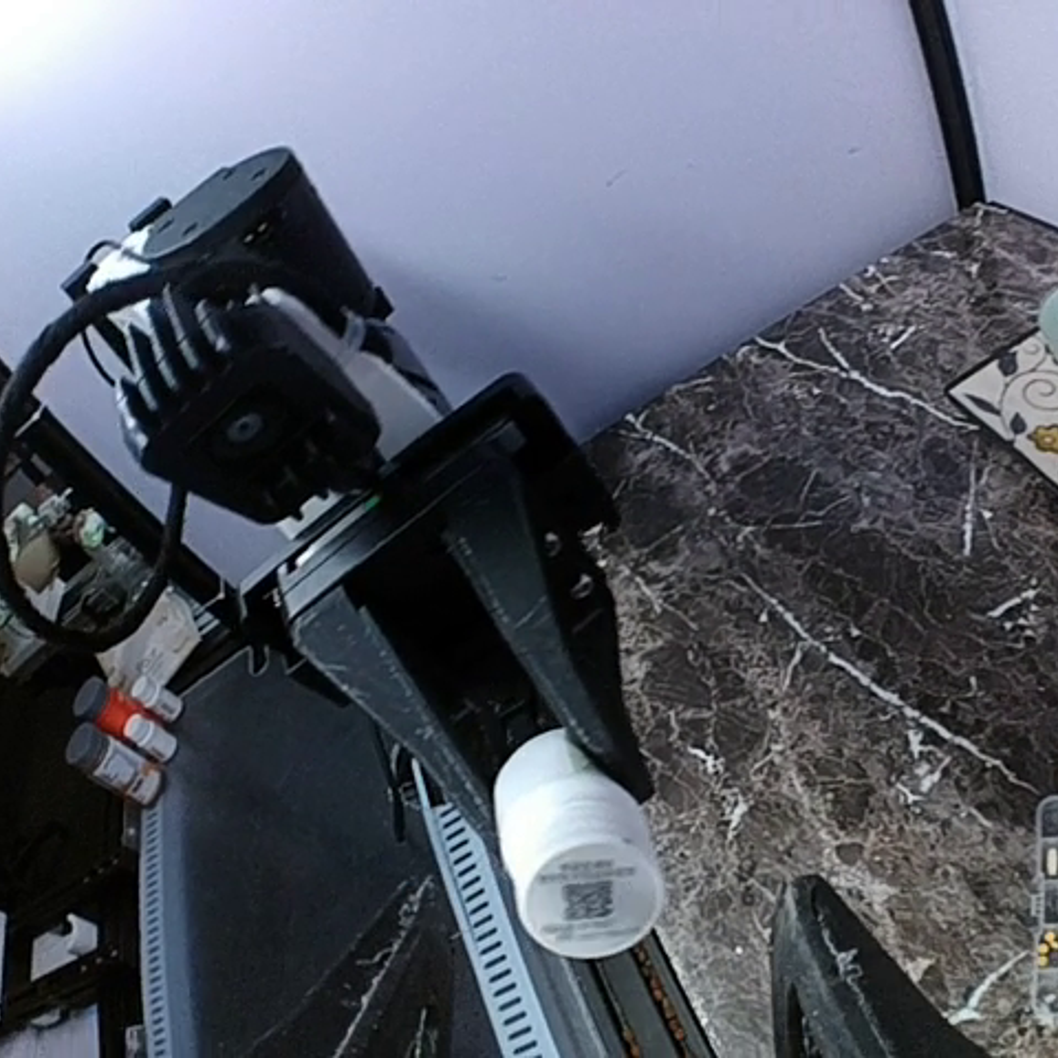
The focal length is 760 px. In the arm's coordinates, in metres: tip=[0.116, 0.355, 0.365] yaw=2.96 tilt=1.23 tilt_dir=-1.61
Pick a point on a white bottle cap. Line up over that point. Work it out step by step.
White bottle cap: at (574, 836)
Spot straight below the gripper: (866, 1040)
Offset right in the image ≈ -0.012 m
Offset up in the image ≈ 0.018 m
Image right, in the arm's axes = (cos(yaw), sin(yaw)) = (cos(2.96), sin(2.96)) = (-0.984, 0.181)
Image up, in the arm's axes = (-sin(yaw), cos(yaw)) = (-0.181, -0.984)
Move = offset right × image right + offset up × image up = -0.012 × (-0.984, 0.181) + 0.018 × (-0.181, -0.984) = (0.009, -0.020) m
Goal = tip + move = (0.116, 0.355) + (0.009, -0.020) = (0.125, 0.335) m
Distance to move = √(0.009² + (-0.020)²) = 0.022 m
Already lined up (within 0.02 m)? 0.022 ≥ 0.02, so no
